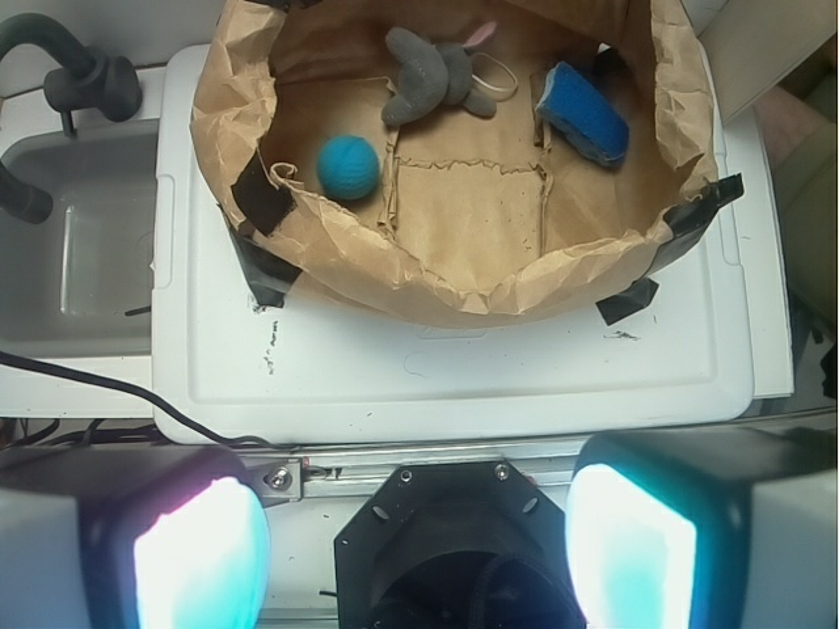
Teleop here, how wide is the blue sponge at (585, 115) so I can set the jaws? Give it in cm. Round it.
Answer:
3
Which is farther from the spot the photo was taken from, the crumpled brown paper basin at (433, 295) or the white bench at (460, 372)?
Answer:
white bench
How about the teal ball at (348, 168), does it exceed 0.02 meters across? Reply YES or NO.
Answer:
YES
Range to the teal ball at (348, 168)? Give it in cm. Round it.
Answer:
27
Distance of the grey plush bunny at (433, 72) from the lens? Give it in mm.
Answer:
270
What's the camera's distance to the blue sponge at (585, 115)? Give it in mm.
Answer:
270
